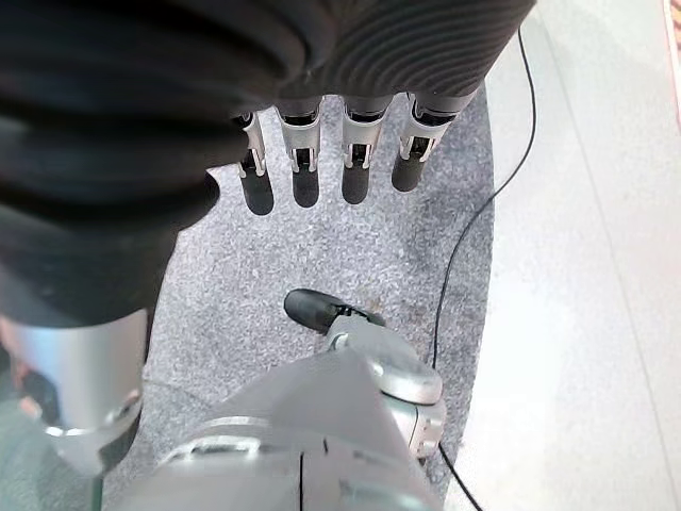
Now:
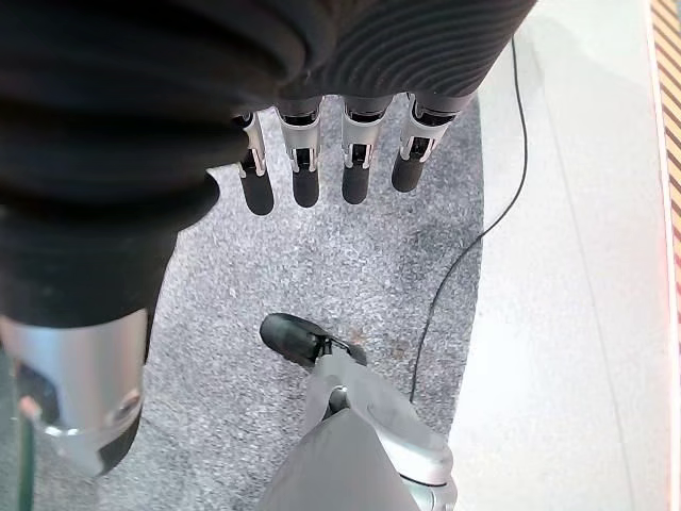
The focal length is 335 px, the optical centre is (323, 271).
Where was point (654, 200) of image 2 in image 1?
[673, 145]
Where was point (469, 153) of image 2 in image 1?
[475, 115]
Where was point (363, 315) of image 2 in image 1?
[380, 285]
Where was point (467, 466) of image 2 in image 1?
[492, 420]
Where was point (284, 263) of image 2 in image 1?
[300, 242]
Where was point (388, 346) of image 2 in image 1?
[406, 312]
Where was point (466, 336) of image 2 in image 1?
[483, 297]
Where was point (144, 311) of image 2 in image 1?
on the gripper
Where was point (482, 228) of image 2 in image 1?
[493, 189]
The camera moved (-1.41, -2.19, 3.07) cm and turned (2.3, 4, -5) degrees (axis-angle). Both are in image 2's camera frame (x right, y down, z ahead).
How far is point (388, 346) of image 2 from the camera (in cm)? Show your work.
Match in image 1: (406, 312)
Lens distortion: small
Without the rotation = (406, 312) rotated by (-2.3, -4, 5) degrees = (378, 331)
Disparity in y = 331 − 346 = -15 px
Pixels from centre = 331 − 271 = 60 px
Depth = (focal length × move down − pixels from centre × move ahead) / disparity = (335 × (-2.19) − 60 × 3.07) / (-15) = (-733.65 − 184.2) / (-15) = -917.85 / (-15) = 61.2 cm
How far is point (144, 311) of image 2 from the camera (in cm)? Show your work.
Match in image 1: it moves with the camera, so can't triangulate
Depth ≈ 7.5 cm
